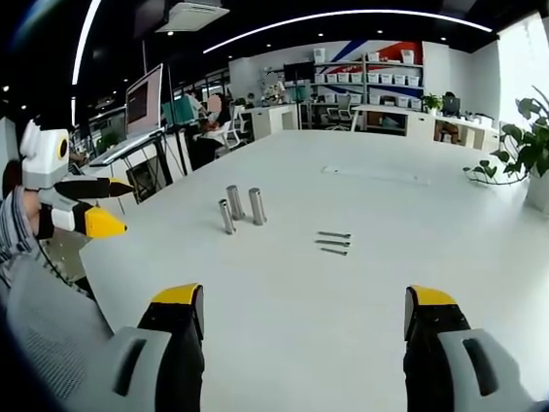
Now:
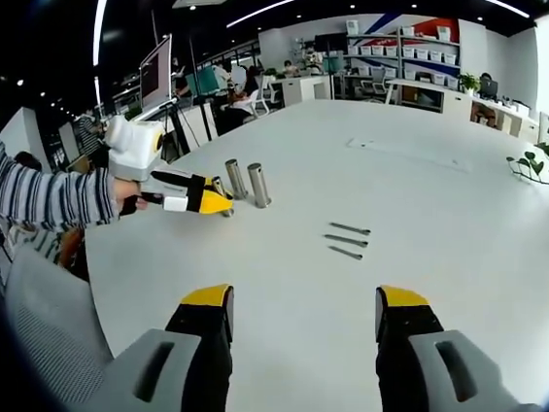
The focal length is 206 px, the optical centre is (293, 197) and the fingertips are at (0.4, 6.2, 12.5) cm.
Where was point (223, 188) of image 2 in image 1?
[227, 209]
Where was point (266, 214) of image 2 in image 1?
[264, 230]
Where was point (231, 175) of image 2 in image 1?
[231, 199]
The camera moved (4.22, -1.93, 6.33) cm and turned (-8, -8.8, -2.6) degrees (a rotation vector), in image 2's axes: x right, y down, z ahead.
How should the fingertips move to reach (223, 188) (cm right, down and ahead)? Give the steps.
Same point in image 1: (227, 209)
Lens distortion: small
Without the rotation = (227, 209) rotated by (8, 8.8, 2.6) degrees = (261, 178)
Disparity in x = 261 - 223 = 38 px
Pixels from centre = 261 - 293 = -32 px
Depth = (focal length · move right - pixels from centre · move ahead) / disparity = (206 · 4.22 - (-32) · 6.33) / 38 = (869.32 - (-202.56)) / 38 = 1071.88 / 38 = 28.2 cm
Right of the camera ≈ -10.0 cm
Down from the camera ≈ -1.4 cm
From the fingertips = (right, down, depth) - fingertips = (-10.0, -1.4, 28.2) - (0.4, 6.2, 12.5) = (-10.4, -7.6, 15.7) cm
Would closing now pinch that exact spot? no
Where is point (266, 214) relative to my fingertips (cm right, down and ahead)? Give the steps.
Same point in image 1: (264, 230)
Lens distortion: small
Without the rotation = (264, 230) rotated by (8, 8.8, 2.6) degrees = (295, 200)
Disparity in x = 295 - 266 = 29 px
Pixels from centre = 295 - 293 = 2 px
Depth = (focal length · move right - pixels from centre · move ahead) / disparity = (206 · 4.22 - 2 · 6.33) / 29 = (869.32 - 12.66) / 29 = 856.66 / 29 = 29.5 cm
Right of the camera = (x - centre x) · depth / focal length = (266 - 293) · 29.5 / 206 = -3.9 cm
Down from the camera = (y - centre y) · depth / focal length = (214 - 197) · 29.5 / 206 = 2.4 cm
From the fingertips = (right, down, depth) - fingertips = (-3.9, 2.4, 29.5) - (0.4, 6.2, 12.5) = (-4.3, -3.8, 17.0) cm
Would closing now pinch that exact spot? no
